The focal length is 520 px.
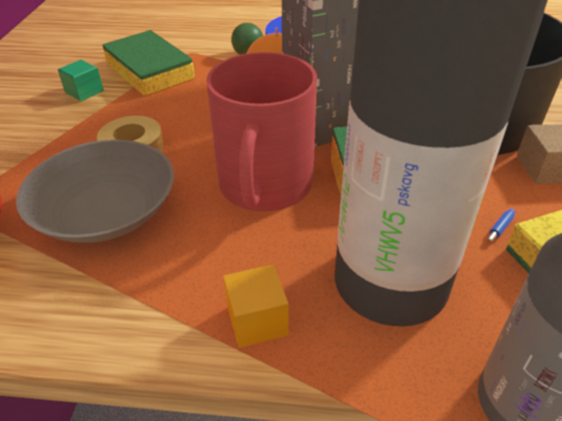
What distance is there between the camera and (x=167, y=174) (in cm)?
45.5

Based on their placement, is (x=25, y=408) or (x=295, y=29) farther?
(x=25, y=408)

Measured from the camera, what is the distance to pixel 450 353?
352 mm

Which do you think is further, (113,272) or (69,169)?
(69,169)

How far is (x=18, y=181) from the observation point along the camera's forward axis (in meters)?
0.494

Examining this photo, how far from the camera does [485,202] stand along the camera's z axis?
46.6 centimetres

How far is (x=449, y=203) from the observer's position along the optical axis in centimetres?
29.1

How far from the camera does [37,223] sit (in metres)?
0.417

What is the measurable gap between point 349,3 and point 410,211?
230mm

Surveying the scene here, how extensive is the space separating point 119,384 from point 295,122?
22.8 cm

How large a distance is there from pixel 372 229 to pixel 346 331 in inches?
3.50

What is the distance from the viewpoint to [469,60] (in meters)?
0.232

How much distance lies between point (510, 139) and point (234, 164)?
27.4 cm

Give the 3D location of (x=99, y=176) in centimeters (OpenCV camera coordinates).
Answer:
(-16.9, -3.1, 48.4)

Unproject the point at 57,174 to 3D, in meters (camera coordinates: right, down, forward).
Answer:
(-0.201, -0.032, 0.468)

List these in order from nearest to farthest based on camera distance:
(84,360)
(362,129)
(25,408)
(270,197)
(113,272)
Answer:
(362,129), (84,360), (113,272), (270,197), (25,408)

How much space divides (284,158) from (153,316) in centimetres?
16.0

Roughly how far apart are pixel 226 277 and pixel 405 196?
0.137 metres

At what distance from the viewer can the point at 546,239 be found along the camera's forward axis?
0.390 m

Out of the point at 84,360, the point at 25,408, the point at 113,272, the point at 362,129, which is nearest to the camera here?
the point at 362,129

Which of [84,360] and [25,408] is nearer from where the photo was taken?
[84,360]

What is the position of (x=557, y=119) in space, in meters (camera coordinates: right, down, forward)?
(0.300, -0.099, 0.564)

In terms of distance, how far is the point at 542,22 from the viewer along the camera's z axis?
543mm
